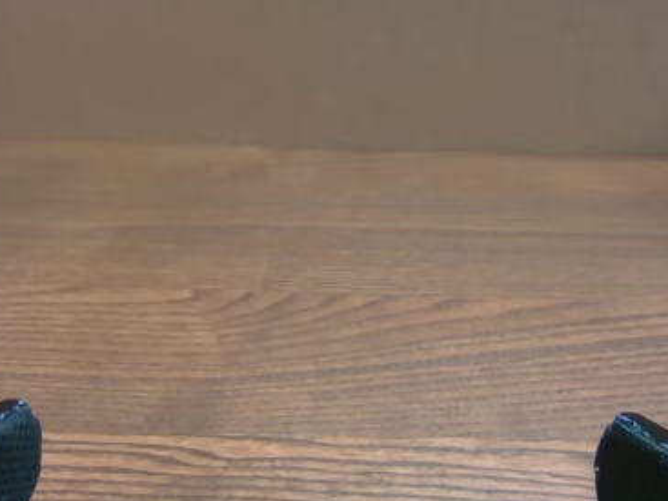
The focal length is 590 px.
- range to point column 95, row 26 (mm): 536
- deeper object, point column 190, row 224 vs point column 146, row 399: point column 190, row 224
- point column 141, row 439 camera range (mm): 295
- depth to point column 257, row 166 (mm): 565
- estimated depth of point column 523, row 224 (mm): 489
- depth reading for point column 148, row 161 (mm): 565
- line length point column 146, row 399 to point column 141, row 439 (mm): 26
